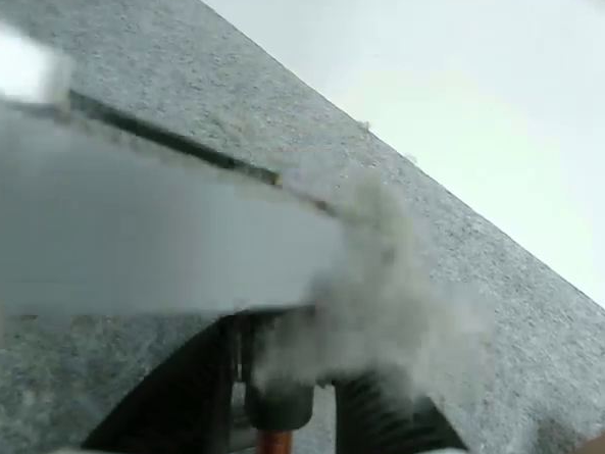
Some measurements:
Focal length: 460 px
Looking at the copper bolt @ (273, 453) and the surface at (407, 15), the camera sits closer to the copper bolt @ (273, 453).
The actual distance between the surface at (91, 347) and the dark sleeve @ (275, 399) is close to 123mm.
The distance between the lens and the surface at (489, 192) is 430mm.
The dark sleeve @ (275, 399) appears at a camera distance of 112mm.
